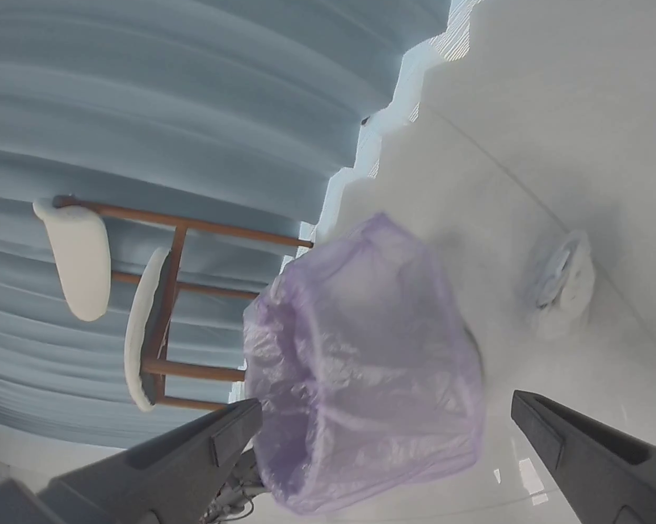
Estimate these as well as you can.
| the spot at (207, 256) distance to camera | 892 millimetres |
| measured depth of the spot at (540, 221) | 252 millimetres |
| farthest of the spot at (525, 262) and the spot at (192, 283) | the spot at (192, 283) |
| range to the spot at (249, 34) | 423 millimetres |
